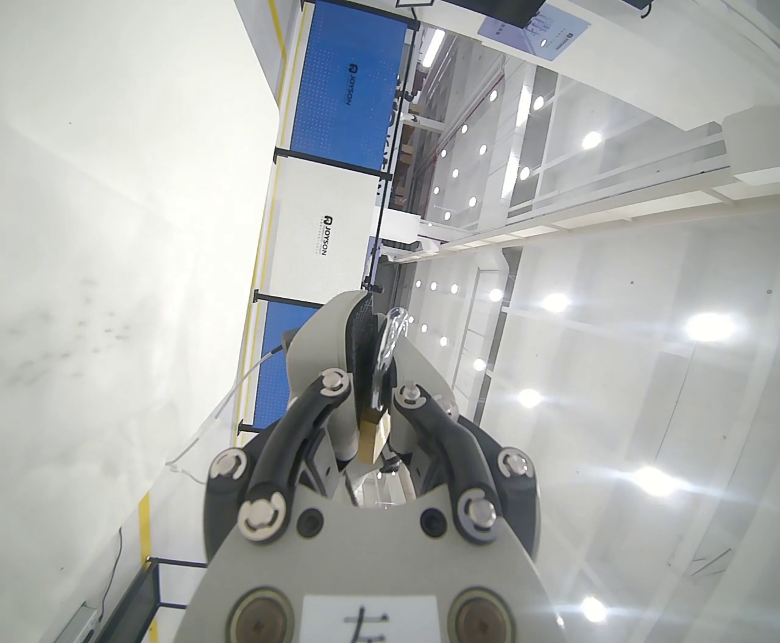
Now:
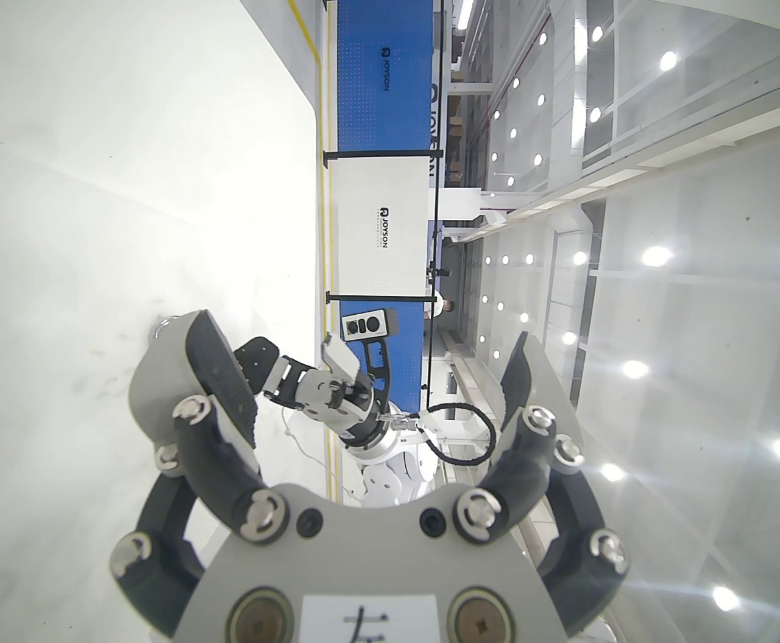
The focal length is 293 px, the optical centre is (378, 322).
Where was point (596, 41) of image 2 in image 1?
[536, 109]
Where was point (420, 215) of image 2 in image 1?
[362, 230]
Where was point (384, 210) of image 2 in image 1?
[328, 219]
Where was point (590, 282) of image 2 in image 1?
[501, 317]
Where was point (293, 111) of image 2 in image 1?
[260, 109]
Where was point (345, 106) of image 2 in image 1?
[305, 108]
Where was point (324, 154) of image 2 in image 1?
[275, 151]
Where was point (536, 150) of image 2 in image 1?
[472, 192]
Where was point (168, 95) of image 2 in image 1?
[143, 73]
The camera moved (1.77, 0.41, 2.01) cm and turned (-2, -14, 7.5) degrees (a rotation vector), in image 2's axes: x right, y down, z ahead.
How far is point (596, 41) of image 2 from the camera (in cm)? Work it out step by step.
Match in image 1: (536, 109)
Lens distortion: too large to triangulate
Depth ≈ 662.5 cm
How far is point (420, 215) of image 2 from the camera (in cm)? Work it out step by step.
Match in image 1: (362, 230)
Lens distortion: small
Corrected for the turn = (362, 230) rotated by (2, 14, -7.5) degrees = (421, 216)
Parallax in x = 421 - 420 = 1 px, too small to triangulate
Depth ≈ 292.0 cm
